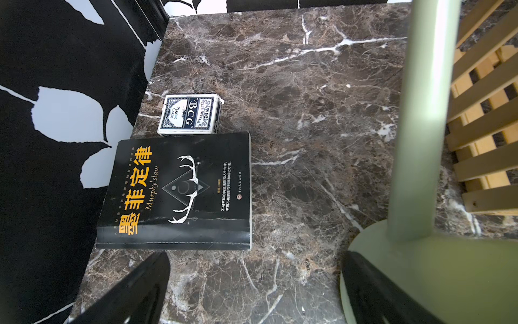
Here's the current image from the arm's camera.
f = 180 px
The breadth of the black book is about 0.147 meters.
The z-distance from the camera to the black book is 0.247 meters.
